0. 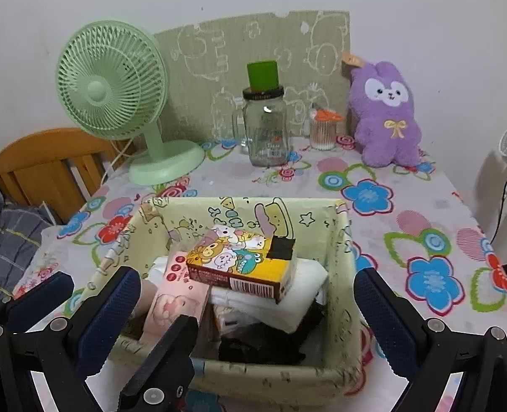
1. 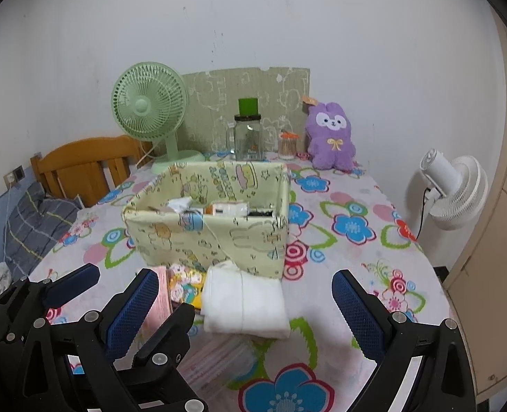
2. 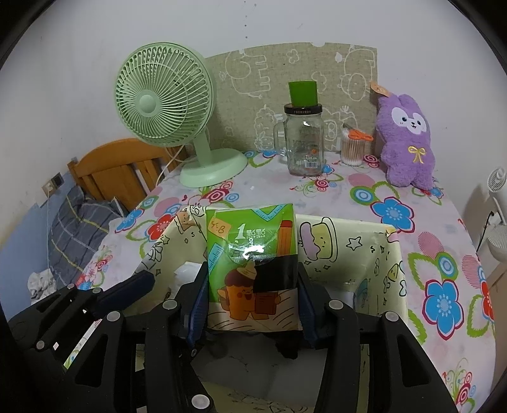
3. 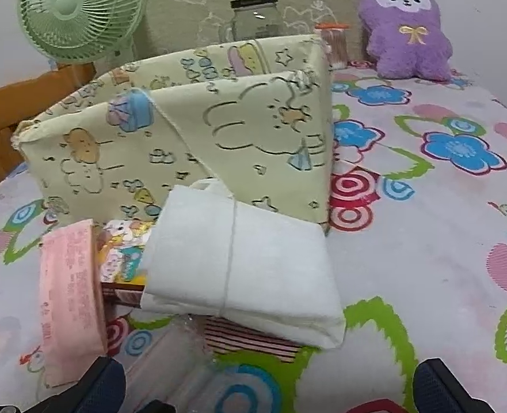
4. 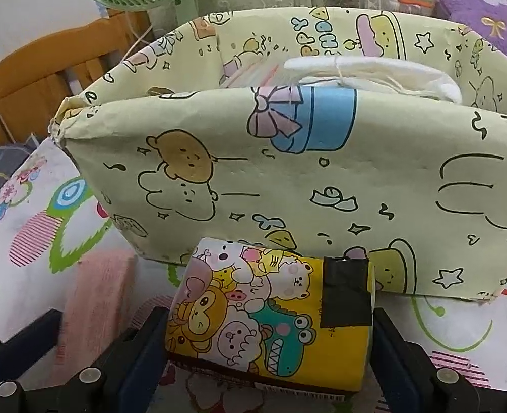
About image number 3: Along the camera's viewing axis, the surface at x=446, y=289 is 15 cm out.
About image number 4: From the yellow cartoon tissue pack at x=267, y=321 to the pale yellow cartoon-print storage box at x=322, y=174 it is 5 cm.
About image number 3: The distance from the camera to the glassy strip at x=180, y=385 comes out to 13 cm.
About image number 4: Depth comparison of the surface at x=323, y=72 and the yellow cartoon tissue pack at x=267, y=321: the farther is the surface at x=323, y=72.
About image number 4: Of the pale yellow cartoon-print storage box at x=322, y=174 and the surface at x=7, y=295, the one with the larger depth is the surface at x=7, y=295.
